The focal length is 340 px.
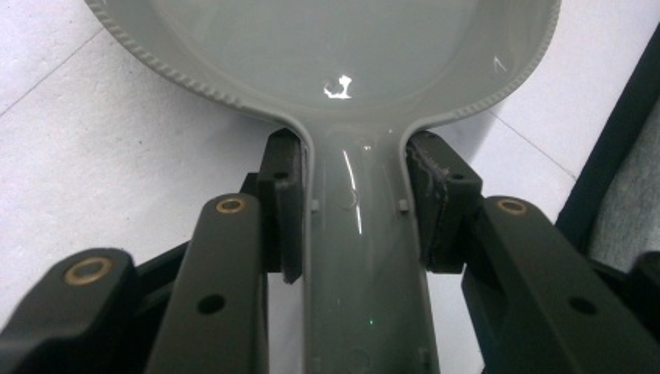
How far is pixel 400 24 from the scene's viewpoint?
0.14 m

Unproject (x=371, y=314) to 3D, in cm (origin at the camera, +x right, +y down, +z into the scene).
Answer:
(1.0, 3.1, 8.2)

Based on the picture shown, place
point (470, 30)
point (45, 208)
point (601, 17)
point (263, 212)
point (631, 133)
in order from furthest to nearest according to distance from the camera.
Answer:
1. point (631, 133)
2. point (601, 17)
3. point (470, 30)
4. point (45, 208)
5. point (263, 212)

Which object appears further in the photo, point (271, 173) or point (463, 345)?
point (463, 345)

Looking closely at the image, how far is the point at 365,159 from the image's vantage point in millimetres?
100

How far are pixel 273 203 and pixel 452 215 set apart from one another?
1.70 inches

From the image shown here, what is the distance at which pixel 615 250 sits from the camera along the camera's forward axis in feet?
0.70

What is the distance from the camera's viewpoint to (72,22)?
0.425 feet

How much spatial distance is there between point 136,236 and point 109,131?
4.0cm

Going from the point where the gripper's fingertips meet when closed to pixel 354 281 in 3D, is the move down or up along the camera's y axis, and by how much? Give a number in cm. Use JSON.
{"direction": "down", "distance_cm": 2.8}

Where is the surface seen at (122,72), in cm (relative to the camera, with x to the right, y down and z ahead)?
(-8.0, -4.4, 12.9)

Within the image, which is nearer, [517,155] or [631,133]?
[517,155]

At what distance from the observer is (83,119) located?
12.3 centimetres

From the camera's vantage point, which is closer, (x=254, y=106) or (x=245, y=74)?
(x=254, y=106)

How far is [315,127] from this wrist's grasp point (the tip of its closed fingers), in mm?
17

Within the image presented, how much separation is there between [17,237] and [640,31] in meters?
0.29

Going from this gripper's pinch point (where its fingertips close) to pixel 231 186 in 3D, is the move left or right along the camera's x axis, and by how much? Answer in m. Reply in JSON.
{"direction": "left", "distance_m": 0.042}

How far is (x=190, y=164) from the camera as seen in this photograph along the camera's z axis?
0.412ft

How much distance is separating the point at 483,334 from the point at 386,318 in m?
0.02

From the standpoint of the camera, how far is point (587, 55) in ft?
0.55

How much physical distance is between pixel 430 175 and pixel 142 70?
0.379 ft

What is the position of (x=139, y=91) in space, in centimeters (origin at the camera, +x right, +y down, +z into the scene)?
(-7.3, -3.7, 12.8)

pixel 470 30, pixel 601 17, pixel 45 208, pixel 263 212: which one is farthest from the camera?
pixel 601 17

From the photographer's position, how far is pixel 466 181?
0.258 ft

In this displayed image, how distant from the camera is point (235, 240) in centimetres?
6.7

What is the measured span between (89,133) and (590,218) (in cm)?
29.2

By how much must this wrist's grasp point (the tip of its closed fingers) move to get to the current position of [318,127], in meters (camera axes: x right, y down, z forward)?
(-0.008, -0.015, 0.001)
